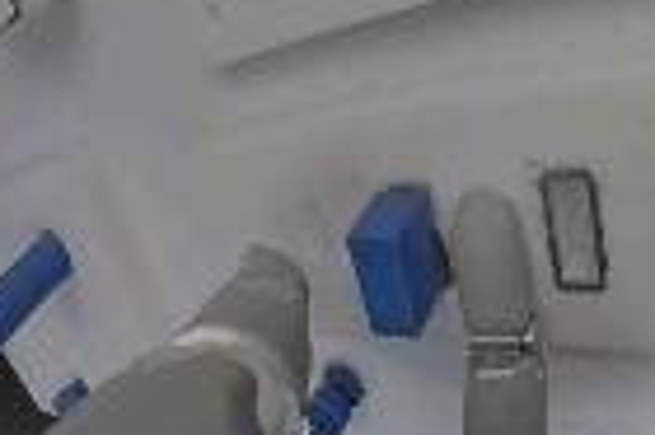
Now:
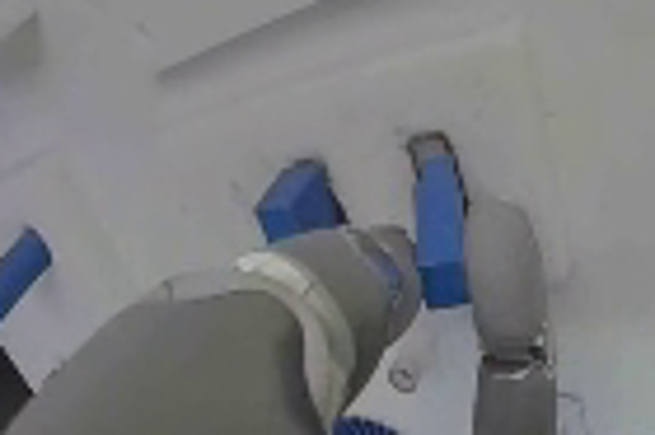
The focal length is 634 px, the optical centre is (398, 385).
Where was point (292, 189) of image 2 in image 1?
[394, 218]
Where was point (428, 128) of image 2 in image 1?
[568, 164]
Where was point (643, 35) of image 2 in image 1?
out of view
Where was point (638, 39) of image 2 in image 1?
out of view
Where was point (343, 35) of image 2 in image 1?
[471, 42]
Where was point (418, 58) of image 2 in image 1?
[570, 80]
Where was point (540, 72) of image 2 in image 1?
out of view
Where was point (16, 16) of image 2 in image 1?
out of view
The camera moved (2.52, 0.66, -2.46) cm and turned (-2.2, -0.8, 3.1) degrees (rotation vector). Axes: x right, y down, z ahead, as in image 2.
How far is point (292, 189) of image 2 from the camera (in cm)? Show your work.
Match in image 1: (394, 218)
Lens distortion: too large to triangulate
Estimated depth ~ 15.0 cm
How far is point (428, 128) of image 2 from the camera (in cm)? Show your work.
Match in image 1: (568, 164)
Lens distortion: too large to triangulate
Estimated depth ~ 13.7 cm
